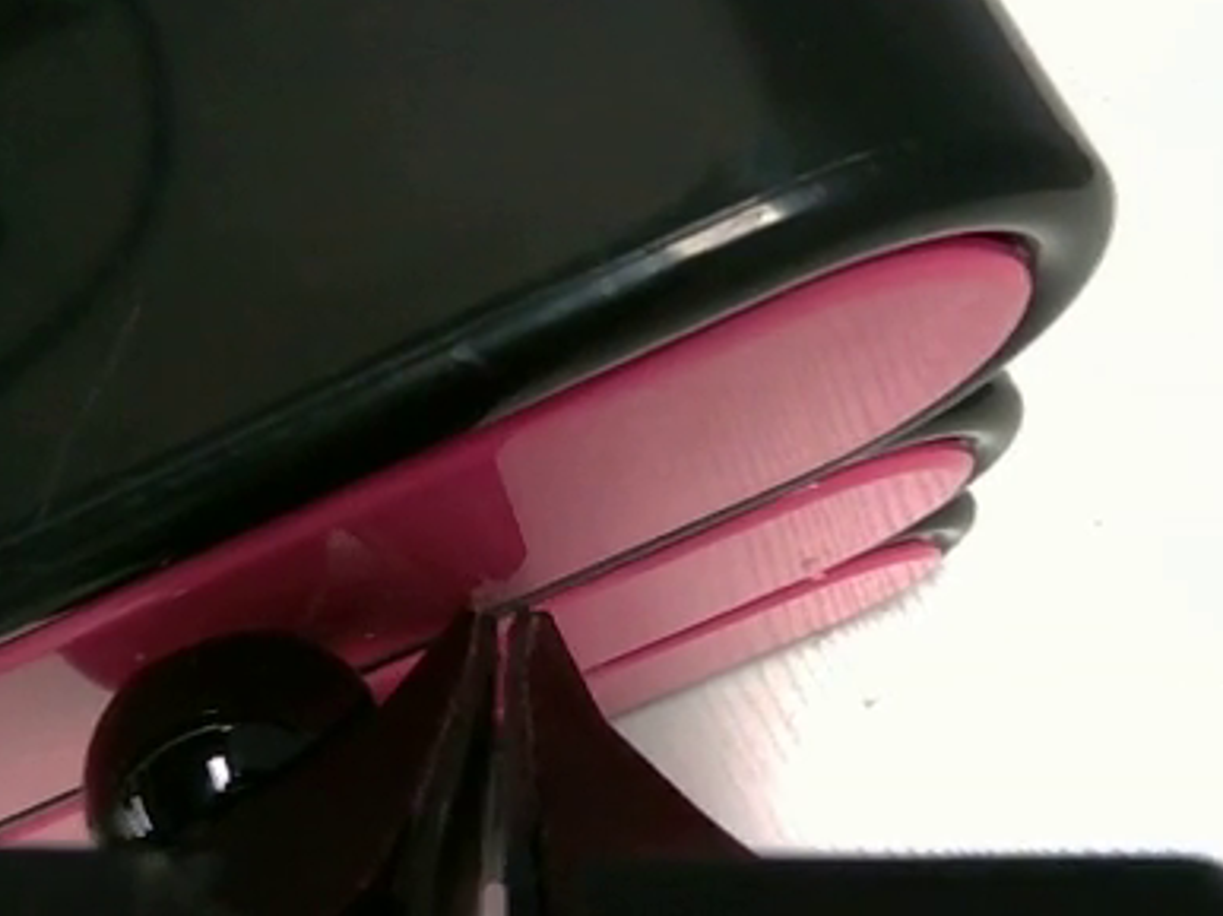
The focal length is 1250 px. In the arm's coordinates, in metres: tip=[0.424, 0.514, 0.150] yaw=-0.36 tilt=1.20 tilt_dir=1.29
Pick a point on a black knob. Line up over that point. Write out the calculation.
Black knob: pixel (213, 755)
Where the gripper would land: (502, 641)
Offset right in the image ≈ -0.018 m
Offset up in the image ≈ -0.017 m
Image right, in the arm's axes = (cos(yaw), sin(yaw)) = (cos(-0.36), sin(-0.36)) = (0.936, -0.352)
Image up, in the arm's axes = (-sin(yaw), cos(yaw)) = (0.352, 0.936)
Move = offset right * image right + offset up * image up = -0.018 * (0.936, -0.352) + (-0.017) * (0.352, 0.936) = (-0.023, -0.010) m
New position = tip + move = (0.424, 0.514) + (-0.023, -0.010) = (0.401, 0.504) m
Length of the move = sqrt((-0.023)^2 + (-0.010)^2) = 0.025 m
Already lined up (within 0.02 m)? 0.025 >= 0.02, so no
